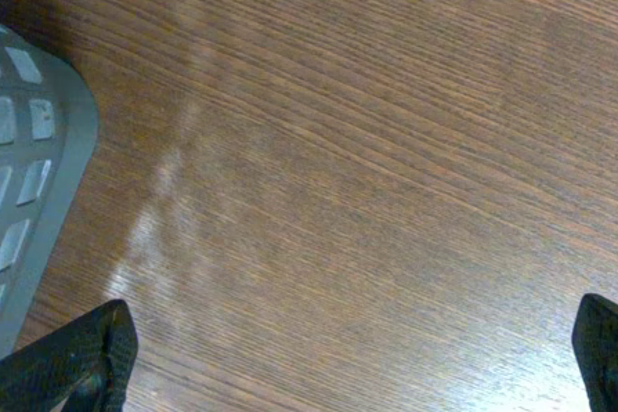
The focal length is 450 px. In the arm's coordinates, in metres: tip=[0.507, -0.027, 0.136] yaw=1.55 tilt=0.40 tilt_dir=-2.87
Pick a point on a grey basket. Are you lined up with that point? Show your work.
Grey basket: at (4, 105)
Going straight down, the gripper lands at: (387, 208)
Offset right in the image ≈ -0.149 m
Offset up in the image ≈ 0.049 m
Image right, in the arm's axes = (cos(yaw), sin(yaw)) = (cos(1.55), sin(1.55)) = (0.021, 1.000)
Image up, in the arm's axes = (-sin(yaw), cos(yaw)) = (-1.000, 0.021)
Move = offset right × image right + offset up × image up = -0.149 × (0.021, 1.000) + 0.049 × (-1.000, 0.021) = (-0.052, -0.148) m
New position = tip + move = (0.507, -0.027) + (-0.052, -0.148) = (0.455, -0.175) m
Distance to move = √((-0.052)² + (-0.148)²) = 0.157 m
Lined up (within 0.02 m)? 0.157 ≥ 0.02, so no
